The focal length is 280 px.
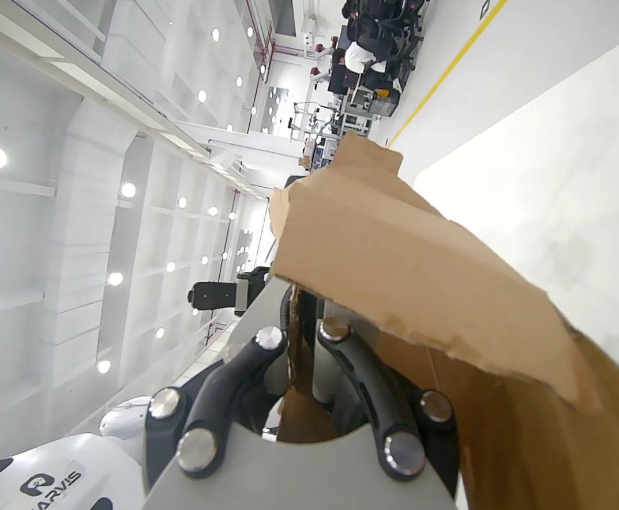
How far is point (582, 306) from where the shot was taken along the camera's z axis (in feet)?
0.700

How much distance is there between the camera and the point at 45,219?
11.683 ft

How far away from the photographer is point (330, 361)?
0.272 ft

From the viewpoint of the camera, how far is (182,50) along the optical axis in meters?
4.358

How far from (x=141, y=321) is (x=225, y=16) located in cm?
582.6

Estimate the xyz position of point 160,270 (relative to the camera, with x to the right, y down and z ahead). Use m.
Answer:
(-2.766, 0.283, 5.065)

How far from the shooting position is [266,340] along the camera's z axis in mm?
83

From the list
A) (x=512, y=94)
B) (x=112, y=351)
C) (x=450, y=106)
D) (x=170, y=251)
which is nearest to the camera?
(x=512, y=94)

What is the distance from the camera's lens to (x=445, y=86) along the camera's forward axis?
1.800 metres

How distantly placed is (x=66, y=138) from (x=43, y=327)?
2605 mm

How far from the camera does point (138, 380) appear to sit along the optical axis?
15.911 feet

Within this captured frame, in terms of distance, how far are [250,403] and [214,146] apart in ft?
18.449

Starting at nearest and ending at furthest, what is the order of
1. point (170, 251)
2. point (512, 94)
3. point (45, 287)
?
point (512, 94), point (45, 287), point (170, 251)

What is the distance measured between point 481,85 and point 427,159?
1.884ft

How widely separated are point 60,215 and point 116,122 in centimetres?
159.0

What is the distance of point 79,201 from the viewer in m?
3.741

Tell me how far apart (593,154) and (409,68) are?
3.032m

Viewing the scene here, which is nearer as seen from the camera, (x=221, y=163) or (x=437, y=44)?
(x=437, y=44)

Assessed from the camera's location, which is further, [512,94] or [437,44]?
[437,44]

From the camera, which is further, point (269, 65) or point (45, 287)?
point (269, 65)

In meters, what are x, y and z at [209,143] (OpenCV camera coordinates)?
(-1.805, -2.016, 4.912)

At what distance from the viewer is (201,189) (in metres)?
5.855

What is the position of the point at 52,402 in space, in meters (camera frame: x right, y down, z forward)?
(-3.581, 2.045, 3.515)
